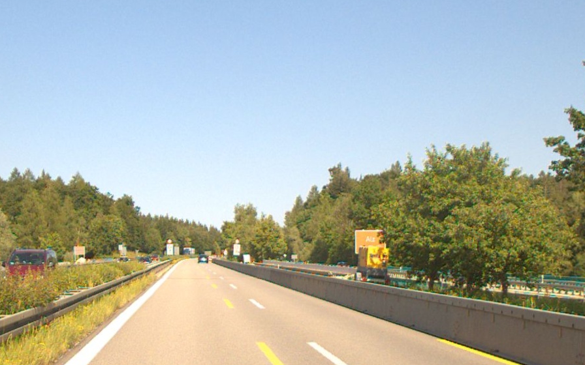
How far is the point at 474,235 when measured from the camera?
1588 inches

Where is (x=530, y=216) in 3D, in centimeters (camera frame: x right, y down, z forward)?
(886, 123, 4017)

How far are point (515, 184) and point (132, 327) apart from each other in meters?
27.4

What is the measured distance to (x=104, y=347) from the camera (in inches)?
663

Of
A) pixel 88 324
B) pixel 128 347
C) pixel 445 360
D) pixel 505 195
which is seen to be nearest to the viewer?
pixel 445 360

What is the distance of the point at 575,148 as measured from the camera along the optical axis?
29269mm

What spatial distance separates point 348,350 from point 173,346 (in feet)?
9.44

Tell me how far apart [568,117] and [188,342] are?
15.9m

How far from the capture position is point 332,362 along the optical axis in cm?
1503

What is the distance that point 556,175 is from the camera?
31.4 metres

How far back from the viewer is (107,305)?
2507 centimetres

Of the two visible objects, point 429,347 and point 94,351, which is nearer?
point 94,351

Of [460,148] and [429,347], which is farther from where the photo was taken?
[460,148]

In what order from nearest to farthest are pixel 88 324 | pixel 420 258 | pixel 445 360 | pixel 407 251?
pixel 445 360 < pixel 88 324 < pixel 420 258 < pixel 407 251

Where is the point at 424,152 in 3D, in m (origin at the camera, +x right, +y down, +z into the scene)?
(5.93, -1.24, 48.30)

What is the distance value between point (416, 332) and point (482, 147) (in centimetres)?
2649

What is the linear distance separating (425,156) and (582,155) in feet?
57.4

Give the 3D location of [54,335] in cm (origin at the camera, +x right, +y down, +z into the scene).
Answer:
(-359, 220, 1561)

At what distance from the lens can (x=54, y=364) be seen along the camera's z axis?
46.8 feet

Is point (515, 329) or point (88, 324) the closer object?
point (515, 329)

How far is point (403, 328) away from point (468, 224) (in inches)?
971

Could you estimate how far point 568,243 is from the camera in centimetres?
4449

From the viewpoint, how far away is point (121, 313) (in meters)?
26.2
